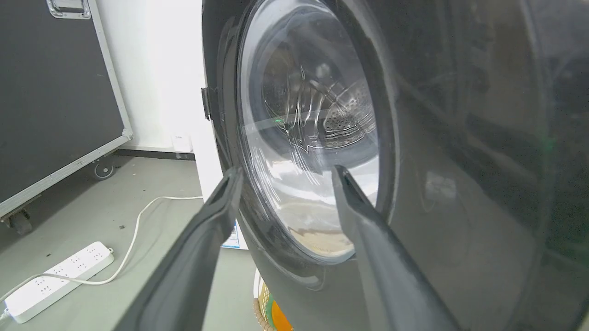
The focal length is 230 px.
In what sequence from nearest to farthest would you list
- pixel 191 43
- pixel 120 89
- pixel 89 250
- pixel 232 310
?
pixel 191 43 → pixel 232 310 → pixel 89 250 → pixel 120 89

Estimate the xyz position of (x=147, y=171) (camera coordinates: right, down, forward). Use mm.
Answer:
(-721, 50, 1114)

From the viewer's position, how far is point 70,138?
2.690 ft

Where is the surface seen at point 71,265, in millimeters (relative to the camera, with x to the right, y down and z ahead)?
(-631, 298, 614)

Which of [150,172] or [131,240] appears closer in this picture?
[131,240]

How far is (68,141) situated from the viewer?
2.675 feet

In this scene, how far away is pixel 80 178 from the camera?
1059mm

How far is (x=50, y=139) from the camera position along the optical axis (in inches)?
29.52

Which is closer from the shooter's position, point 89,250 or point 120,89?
point 89,250

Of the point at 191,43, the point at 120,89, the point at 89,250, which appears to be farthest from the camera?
the point at 120,89

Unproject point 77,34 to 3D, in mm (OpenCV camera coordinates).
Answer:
(-788, -470, 782)

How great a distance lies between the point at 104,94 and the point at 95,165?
12.90 inches

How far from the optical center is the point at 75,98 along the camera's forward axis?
0.818 metres

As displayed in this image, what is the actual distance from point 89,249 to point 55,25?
75.6cm

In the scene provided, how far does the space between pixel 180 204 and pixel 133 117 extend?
1.853ft

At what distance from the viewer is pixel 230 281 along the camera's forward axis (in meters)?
0.608

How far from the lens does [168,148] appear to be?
1.181m

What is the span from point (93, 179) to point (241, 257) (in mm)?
905

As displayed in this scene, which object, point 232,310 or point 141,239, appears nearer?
point 232,310

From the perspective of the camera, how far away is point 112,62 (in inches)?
38.10

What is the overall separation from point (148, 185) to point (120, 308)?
0.572 meters

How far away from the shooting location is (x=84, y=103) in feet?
2.795

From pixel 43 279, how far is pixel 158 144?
2.414 feet
